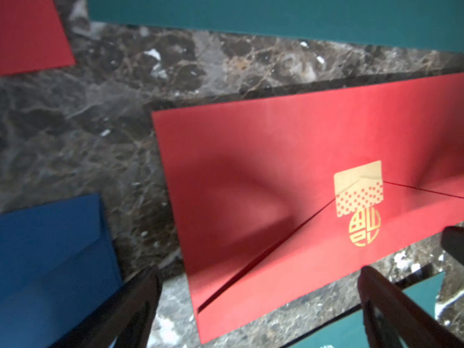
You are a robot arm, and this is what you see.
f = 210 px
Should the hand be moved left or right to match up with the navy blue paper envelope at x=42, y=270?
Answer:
left
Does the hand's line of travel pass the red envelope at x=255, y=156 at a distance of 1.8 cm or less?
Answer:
no
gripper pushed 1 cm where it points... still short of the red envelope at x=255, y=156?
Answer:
yes
